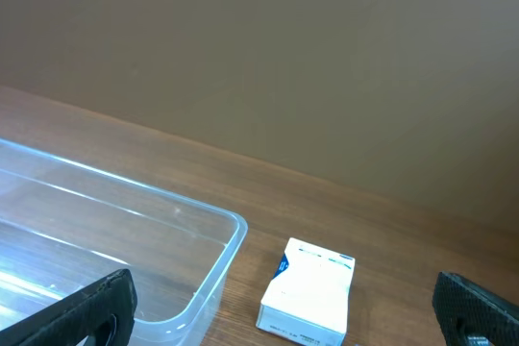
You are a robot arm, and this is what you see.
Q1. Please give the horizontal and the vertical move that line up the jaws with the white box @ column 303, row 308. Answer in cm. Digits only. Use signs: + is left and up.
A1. (-0.8, -15.7)

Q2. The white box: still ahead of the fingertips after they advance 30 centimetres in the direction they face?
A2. no

